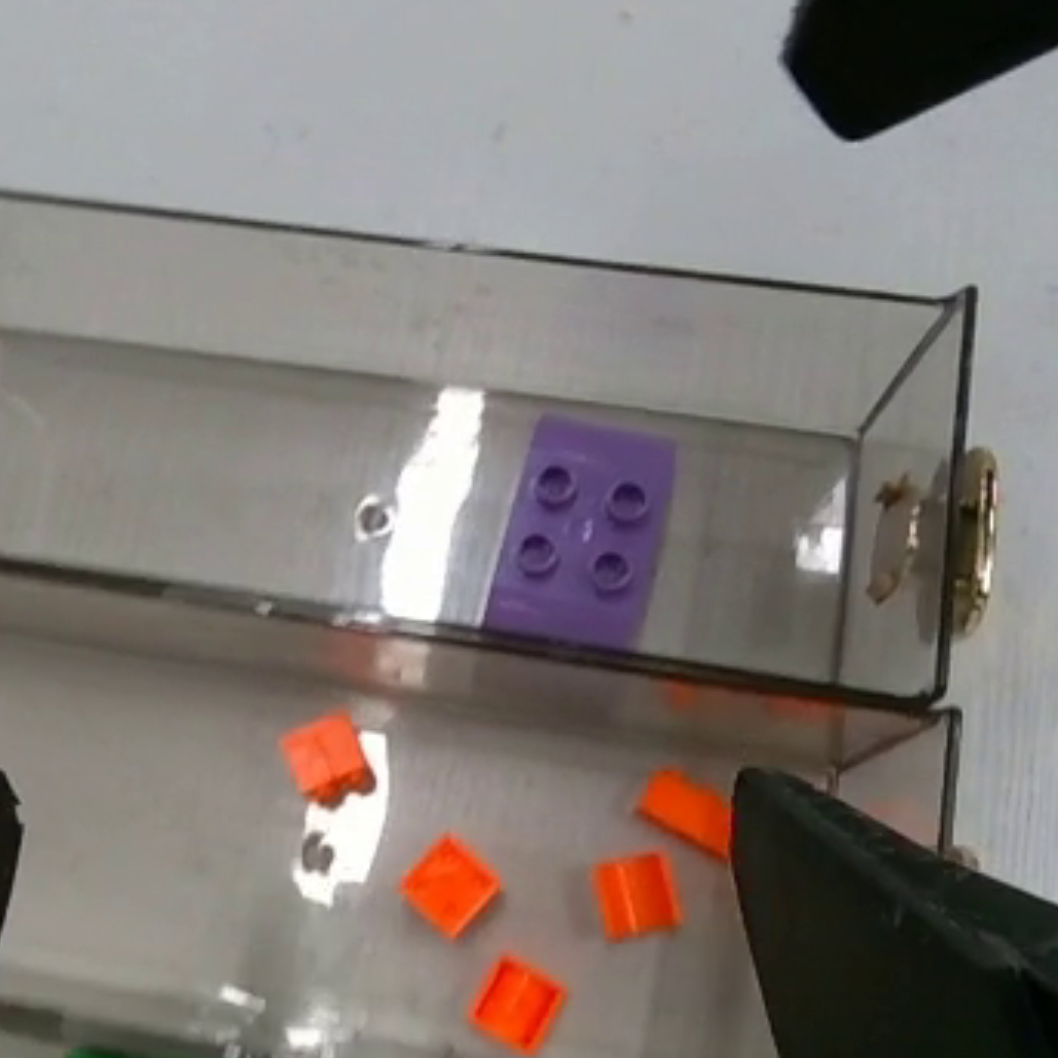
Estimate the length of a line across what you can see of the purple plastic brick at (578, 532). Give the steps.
Actual span: about 3.3 cm
Edge pixels: (509, 517), (660, 552)
Span in pixels = sqrt((660 - 509)^2 + (552 - 517)^2) = 155 px
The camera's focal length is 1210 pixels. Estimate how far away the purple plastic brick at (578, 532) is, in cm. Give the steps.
Depth = focal length * actual span / span in pixels = 1210 * 3.3 / 155 = 25.8 cm
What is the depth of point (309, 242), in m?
0.303
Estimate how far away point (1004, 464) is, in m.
0.279
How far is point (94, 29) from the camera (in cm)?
32.1
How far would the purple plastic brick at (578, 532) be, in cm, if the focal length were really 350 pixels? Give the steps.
Depth = focal length * actual span / span in pixels = 350 * 3.3 / 155 = 7.5 cm
